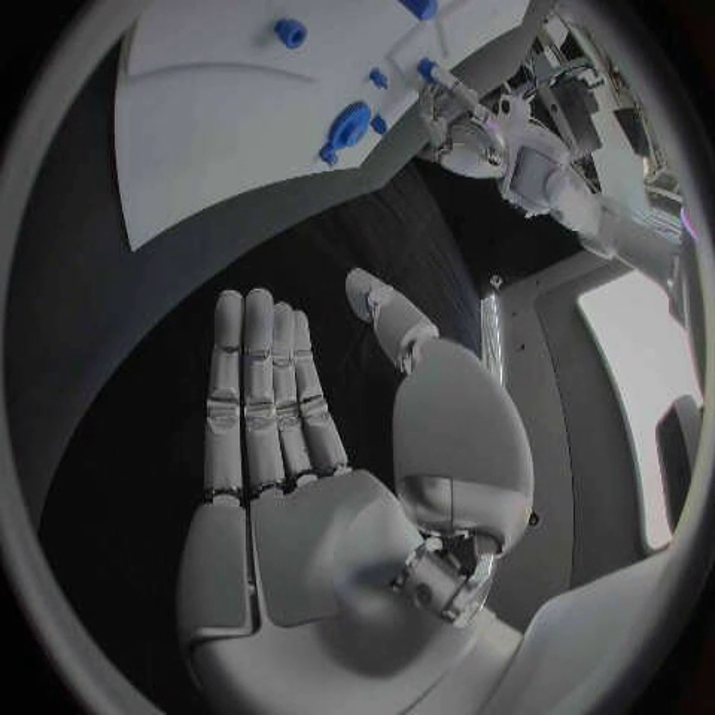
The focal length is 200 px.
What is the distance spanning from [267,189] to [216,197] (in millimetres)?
94

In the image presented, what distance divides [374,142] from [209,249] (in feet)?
1.049

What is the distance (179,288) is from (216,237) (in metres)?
0.073

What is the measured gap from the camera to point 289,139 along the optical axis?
15.1 cm

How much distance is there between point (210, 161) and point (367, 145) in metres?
0.293

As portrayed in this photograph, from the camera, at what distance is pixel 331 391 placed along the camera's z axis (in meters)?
0.746

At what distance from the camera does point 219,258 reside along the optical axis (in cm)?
24.2

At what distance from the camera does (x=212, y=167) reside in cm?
10.8

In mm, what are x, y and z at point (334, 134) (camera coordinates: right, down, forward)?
(-20, -211, 181)

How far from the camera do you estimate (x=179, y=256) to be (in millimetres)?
159

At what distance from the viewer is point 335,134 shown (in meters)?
0.181

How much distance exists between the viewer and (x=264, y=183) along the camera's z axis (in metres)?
0.184

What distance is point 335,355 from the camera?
792mm

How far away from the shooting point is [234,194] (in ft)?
0.516

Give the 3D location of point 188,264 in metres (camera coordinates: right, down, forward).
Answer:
(-0.197, -0.090, 0.184)

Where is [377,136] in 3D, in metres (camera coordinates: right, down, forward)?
(0.046, -0.315, 0.272)

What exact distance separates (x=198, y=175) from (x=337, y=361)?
0.703 meters
